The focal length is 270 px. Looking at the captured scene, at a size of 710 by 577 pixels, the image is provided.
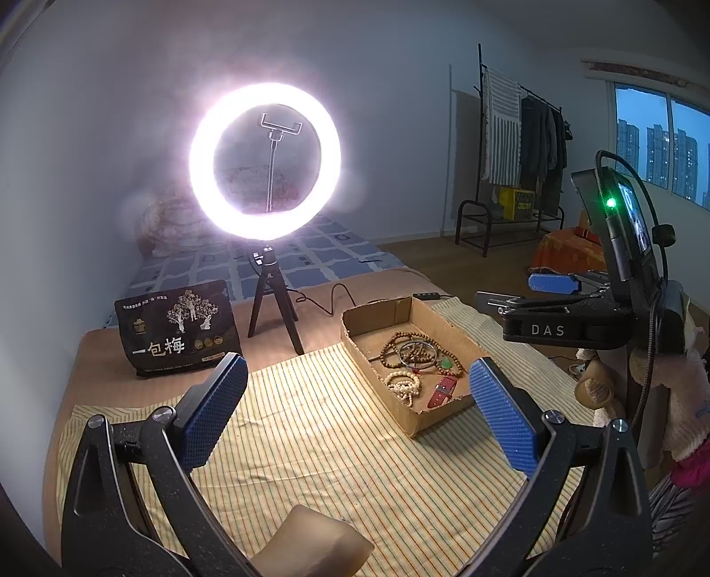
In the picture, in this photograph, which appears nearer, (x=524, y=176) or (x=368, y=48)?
(x=368, y=48)

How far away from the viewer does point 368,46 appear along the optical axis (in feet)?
4.536

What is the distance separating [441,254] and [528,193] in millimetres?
1076

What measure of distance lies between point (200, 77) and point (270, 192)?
4.554 ft

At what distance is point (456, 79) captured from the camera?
1.743m

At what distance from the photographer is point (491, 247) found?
2.054 meters

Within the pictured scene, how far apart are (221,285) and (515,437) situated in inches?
18.75

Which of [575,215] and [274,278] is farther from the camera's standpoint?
[575,215]

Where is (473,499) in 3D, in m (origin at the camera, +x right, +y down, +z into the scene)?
(0.141, 0.262, 0.225)

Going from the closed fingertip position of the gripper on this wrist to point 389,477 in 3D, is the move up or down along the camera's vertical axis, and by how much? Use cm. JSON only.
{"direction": "down", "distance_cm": 20.6}

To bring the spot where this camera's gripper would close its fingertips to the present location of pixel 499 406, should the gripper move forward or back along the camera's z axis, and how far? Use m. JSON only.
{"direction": "back", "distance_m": 0.049}

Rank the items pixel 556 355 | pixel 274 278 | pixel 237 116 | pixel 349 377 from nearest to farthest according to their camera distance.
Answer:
1. pixel 237 116
2. pixel 349 377
3. pixel 274 278
4. pixel 556 355

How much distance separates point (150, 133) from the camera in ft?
3.394

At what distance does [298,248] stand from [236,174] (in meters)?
0.445

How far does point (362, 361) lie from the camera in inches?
16.09

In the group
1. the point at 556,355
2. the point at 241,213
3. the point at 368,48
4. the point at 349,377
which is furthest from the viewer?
the point at 368,48

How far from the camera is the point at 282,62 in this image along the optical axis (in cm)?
122.5

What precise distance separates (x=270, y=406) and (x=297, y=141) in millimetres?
425

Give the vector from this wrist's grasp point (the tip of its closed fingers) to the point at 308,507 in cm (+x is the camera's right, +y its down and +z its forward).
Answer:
(-5.4, 22.4, 9.8)

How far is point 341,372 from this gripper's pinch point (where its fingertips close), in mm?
336

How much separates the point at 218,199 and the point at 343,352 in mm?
337

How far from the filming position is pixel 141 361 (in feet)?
1.202

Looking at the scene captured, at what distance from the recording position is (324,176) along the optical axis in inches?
17.78

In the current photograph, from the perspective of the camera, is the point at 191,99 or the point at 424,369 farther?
the point at 191,99

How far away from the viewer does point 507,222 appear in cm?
198.1

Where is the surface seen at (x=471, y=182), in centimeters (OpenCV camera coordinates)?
(106.2, -89.2, 223.3)

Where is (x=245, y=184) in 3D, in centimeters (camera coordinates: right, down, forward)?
(-47.1, -41.0, 105.4)
